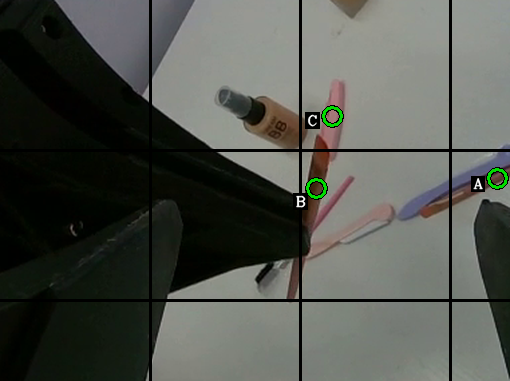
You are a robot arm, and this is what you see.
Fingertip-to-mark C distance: 344 mm.
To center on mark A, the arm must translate right.
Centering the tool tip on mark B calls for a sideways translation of 3 mm to the left.
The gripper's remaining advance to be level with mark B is 36 mm.
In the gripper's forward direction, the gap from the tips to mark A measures 143 mm.
